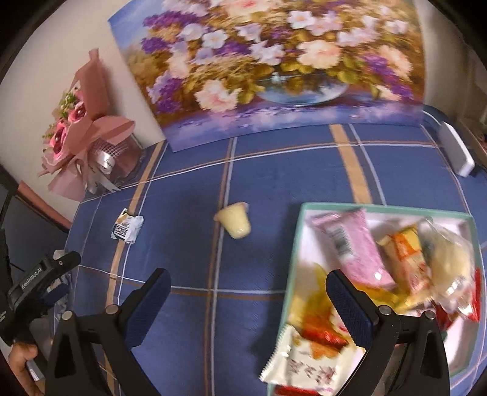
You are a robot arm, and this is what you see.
object width the pale yellow jelly cup (centimetres): 3.8
the flower painting depth (from camera) (centimetres): 24.1
distance camera to the light green box (centimetres): 21.7
